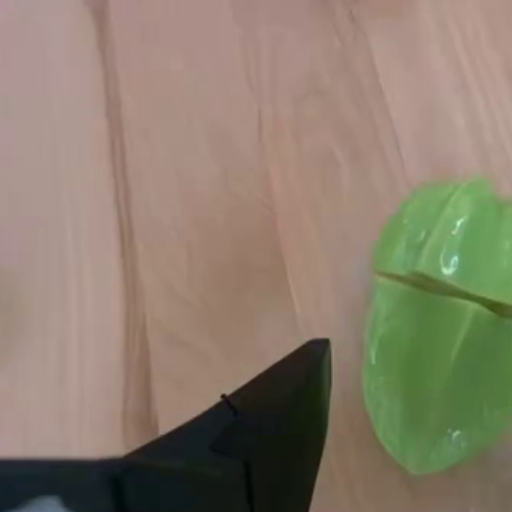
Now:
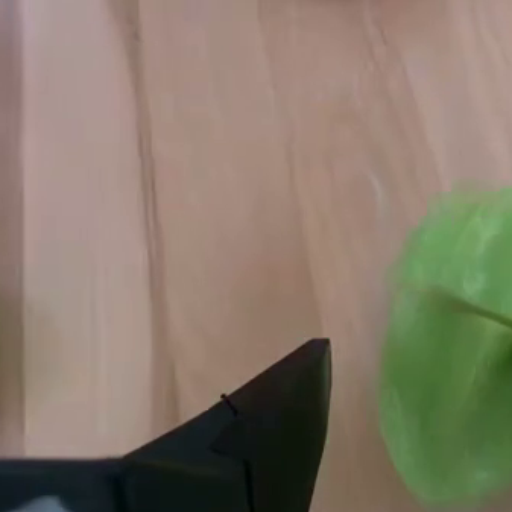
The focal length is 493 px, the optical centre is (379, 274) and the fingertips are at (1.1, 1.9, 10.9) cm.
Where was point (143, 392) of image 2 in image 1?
[115, 361]
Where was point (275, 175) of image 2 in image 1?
[246, 154]
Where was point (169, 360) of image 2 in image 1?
[141, 329]
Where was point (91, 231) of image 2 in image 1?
[59, 198]
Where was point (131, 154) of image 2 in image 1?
[99, 127]
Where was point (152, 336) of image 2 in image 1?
[124, 305]
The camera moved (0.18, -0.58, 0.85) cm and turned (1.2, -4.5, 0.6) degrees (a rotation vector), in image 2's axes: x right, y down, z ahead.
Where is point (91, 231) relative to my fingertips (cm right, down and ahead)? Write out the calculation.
Same point in image 1: (59, 198)
Lens distortion: small, but the point shifts too little to triangulate reliably
Depth by eye ≈ 16.4 cm
Right of the camera = (x - centre x) × depth / focal length = (91 - 379) × 16.4 / 493 = -9.6 cm
Down from the camera = (y - centre y) × depth / focal length = (231 - 274) × 16.4 / 493 = -1.4 cm
From the fingertips = (right, down, depth) - fingertips = (-9.6, -1.4, 16.4) - (1.1, 1.9, 10.9) = (-10.7, -3.3, 5.5) cm
Would closing now pinch that exact spot? no
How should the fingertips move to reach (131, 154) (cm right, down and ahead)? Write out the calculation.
Same point in image 1: (99, 127)
Lens distortion: small
Without the rotation = (99, 127) rotated by (-1.2, 4.5, -0.6) degrees = (148, 146)
Parallax in x = 148 - 131 = 17 px
Pixels from centre = 148 - 379 = -231 px
Depth = (focal length × move right - pixels from centre × move ahead) / parallax = (493 × 0.18 - (-231) × 0.85) / 17 = (88.74 - (-196.35)) / 17 = 285.09 / 17 = 16.8 cm
Right of the camera = (x - centre x) × depth / focal length = (131 - 379) × 16.8 / 493 = -8.5 cm
Down from the camera = (y - centre y) × depth / focal length = (154 - 274) × 16.8 / 493 = -4.1 cm
From the fingertips = (right, down, depth) - fingertips = (-8.5, -4.1, 16.8) - (1.1, 1.9, 10.9) = (-9.6, -6.0, 5.9) cm
Would closing now pinch that exact spot? no
